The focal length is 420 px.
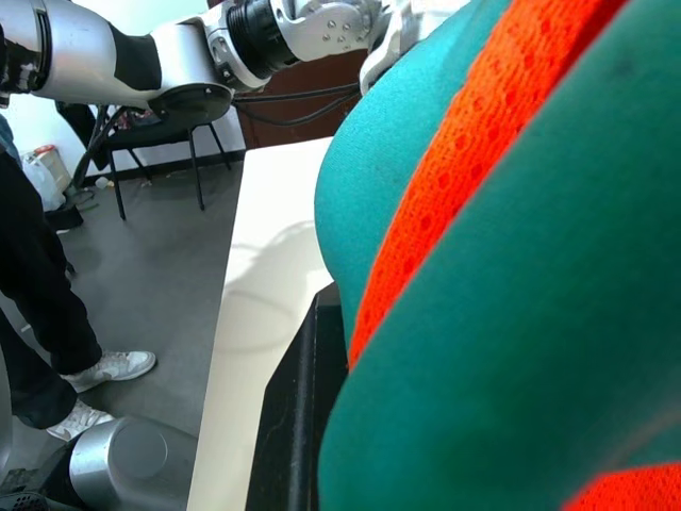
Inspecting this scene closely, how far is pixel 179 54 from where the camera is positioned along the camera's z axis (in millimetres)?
306

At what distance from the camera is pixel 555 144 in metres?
0.049

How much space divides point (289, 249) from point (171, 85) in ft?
0.628

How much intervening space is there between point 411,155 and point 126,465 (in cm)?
38.6

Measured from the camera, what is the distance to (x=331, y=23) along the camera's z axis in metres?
0.284

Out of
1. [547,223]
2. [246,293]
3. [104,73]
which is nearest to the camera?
[547,223]

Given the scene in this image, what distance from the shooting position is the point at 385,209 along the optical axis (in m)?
0.065

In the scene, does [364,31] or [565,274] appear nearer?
[565,274]

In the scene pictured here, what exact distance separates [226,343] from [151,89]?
0.202 m

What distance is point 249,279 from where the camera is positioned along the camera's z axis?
0.405m

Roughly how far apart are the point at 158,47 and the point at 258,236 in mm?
214

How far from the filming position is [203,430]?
0.283 metres

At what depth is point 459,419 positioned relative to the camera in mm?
54

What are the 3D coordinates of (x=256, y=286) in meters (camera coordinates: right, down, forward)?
(-0.072, 0.030, 0.393)

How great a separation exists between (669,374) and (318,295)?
5.3cm

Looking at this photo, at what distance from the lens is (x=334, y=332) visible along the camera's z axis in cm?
7.1

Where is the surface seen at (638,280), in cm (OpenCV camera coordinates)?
(3.6, 0.3, 4.8)

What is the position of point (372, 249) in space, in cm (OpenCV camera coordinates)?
(0.6, -0.1, 6.6)

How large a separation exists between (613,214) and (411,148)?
0.092ft

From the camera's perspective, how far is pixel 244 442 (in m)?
0.269

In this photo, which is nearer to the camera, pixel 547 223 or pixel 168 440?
pixel 547 223

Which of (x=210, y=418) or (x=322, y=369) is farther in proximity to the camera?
(x=210, y=418)

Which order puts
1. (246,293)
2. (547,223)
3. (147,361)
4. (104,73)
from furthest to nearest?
1. (147,361)
2. (246,293)
3. (104,73)
4. (547,223)
